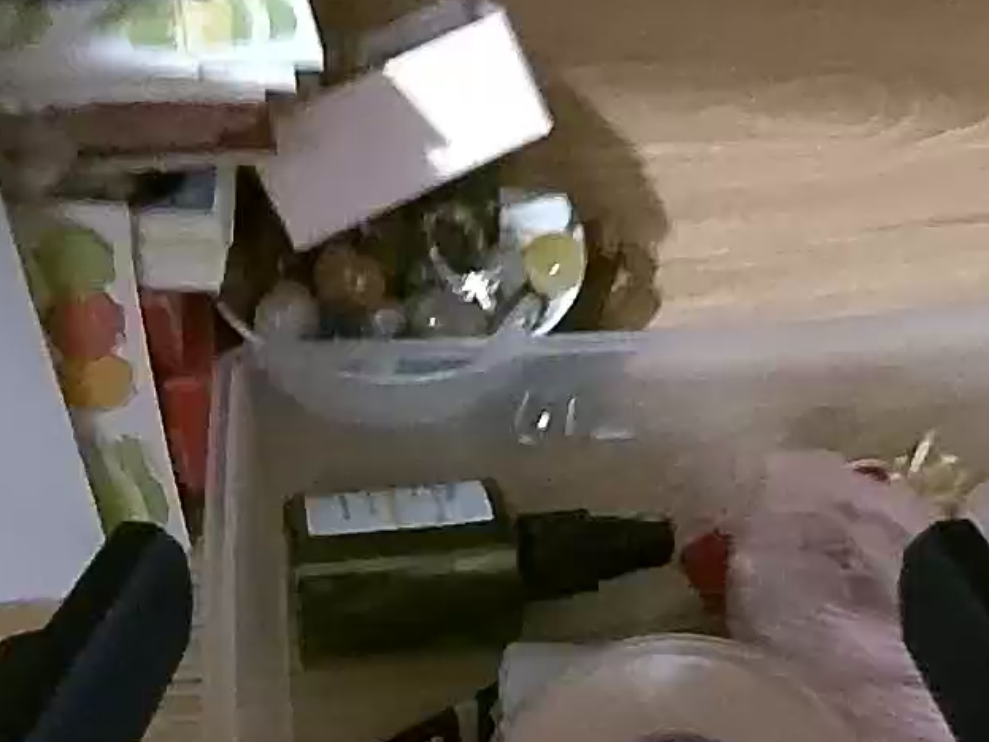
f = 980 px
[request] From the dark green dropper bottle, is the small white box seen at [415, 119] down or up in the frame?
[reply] up
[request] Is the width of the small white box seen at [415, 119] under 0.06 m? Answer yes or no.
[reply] Yes
